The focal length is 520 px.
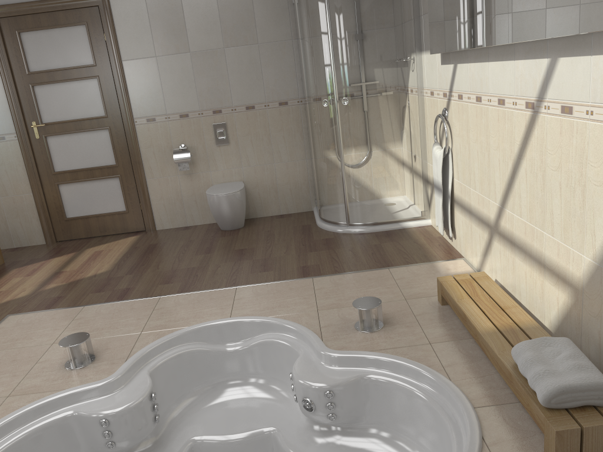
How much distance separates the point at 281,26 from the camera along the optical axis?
4.57 meters

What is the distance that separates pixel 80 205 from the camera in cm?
497

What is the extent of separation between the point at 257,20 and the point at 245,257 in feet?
6.94

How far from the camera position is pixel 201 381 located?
289 centimetres

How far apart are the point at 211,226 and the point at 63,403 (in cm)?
268

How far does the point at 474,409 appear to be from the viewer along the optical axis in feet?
6.37

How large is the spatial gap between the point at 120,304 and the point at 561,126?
8.88 ft

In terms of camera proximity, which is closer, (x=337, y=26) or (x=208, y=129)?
(x=337, y=26)

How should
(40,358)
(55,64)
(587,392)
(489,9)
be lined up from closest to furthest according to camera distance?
(587,392) → (489,9) → (40,358) → (55,64)

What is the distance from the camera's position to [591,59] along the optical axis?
1.77 m

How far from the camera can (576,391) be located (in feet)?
5.47

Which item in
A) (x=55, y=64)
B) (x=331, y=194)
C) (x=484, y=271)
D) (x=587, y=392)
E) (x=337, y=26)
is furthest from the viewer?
(x=55, y=64)

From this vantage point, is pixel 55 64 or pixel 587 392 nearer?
pixel 587 392

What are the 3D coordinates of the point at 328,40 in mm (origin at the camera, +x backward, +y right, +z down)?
(-3868, 198, -1372)

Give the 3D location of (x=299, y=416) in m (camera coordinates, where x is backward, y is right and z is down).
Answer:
(-2.65, -0.01, 0.97)

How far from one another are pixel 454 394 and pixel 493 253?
111cm

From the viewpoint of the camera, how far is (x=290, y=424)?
2.62 meters

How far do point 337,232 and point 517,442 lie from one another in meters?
2.65

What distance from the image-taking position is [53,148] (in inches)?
190

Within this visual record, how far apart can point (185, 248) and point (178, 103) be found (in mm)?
1347

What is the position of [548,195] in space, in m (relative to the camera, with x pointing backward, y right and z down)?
(-2.19, 1.03, -0.13)

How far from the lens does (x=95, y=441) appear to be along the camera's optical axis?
2368 millimetres

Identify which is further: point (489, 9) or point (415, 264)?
point (415, 264)
